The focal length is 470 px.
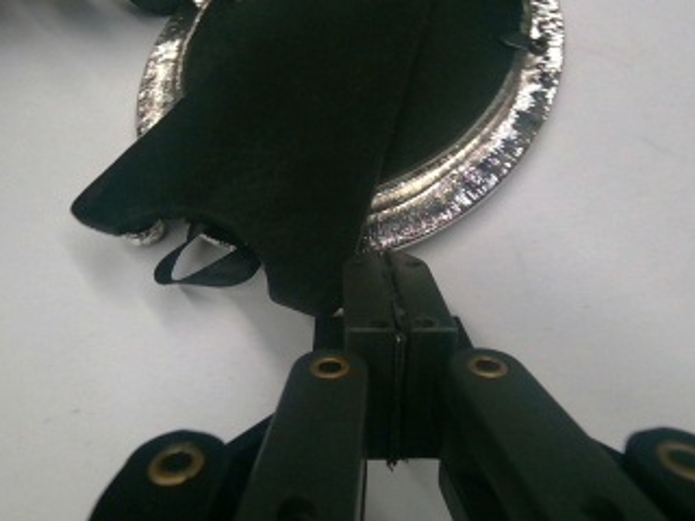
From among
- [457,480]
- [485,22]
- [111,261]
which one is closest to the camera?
[457,480]

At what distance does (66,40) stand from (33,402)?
0.422 feet

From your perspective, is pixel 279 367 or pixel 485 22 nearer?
pixel 279 367

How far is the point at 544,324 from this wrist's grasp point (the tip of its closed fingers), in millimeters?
41

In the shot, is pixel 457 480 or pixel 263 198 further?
pixel 263 198

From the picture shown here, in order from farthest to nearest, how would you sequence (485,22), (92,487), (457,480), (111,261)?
1. (485,22)
2. (111,261)
3. (92,487)
4. (457,480)

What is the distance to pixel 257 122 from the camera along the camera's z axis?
118 mm

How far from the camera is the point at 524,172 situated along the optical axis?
0.136 m

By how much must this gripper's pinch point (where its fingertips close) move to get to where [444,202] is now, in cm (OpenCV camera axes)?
(1.8, -2.2, 1.3)

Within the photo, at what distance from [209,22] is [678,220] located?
0.153 meters

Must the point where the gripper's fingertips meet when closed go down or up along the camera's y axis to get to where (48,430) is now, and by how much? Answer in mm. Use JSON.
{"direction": "down", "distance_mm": 31}

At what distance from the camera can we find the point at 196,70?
0.145 m

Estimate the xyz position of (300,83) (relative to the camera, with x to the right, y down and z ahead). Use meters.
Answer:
(-0.013, -0.051, 0.136)

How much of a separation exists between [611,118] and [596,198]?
33 mm

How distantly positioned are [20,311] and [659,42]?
0.215m

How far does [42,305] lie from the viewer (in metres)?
0.115

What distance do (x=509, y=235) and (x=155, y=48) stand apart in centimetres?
12.6

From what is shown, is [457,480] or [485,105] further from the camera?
[485,105]

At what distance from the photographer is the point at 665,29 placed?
0.551ft

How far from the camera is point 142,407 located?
104mm

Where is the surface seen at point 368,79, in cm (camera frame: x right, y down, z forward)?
(0.6, -5.3, 13.8)

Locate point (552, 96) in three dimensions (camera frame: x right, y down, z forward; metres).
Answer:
(0.062, -0.049, 0.142)

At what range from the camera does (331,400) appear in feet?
0.197

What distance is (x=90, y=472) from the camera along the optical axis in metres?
0.098

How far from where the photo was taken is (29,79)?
15.4cm

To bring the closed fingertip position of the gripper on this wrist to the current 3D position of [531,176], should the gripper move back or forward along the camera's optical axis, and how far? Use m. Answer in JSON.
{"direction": "forward", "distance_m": 0.023}
